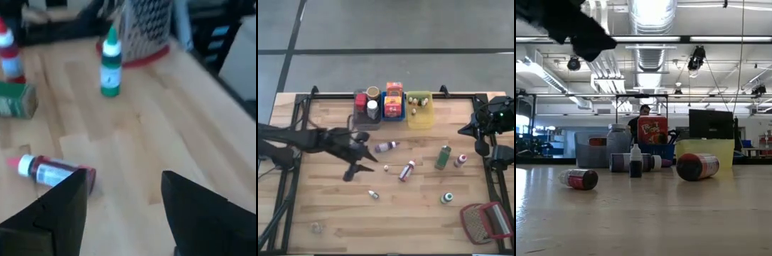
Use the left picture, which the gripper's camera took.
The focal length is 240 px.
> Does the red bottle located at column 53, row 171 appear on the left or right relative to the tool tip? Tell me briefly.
Looks like left.
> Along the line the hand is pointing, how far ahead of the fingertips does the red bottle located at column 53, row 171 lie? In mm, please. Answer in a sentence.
That'd be 184 mm.
